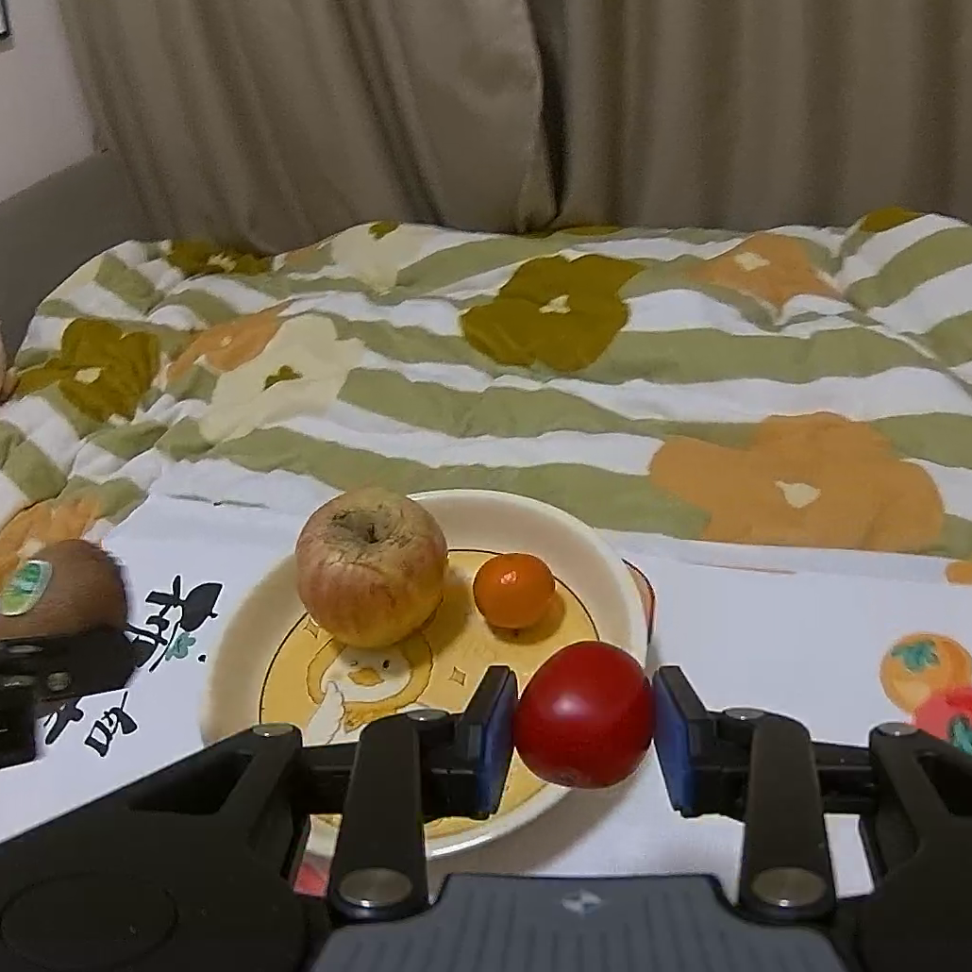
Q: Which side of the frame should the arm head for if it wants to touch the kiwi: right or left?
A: Left.
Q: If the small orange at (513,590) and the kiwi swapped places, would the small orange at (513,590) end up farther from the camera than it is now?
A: No.
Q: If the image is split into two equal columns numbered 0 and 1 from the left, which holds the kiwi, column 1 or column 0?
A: Column 0.
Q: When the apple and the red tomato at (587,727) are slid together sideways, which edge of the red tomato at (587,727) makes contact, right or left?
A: Left.
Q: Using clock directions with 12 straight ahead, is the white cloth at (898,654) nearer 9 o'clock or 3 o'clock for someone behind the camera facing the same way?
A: 3 o'clock.
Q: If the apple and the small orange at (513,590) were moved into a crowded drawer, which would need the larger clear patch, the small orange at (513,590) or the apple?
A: The apple.
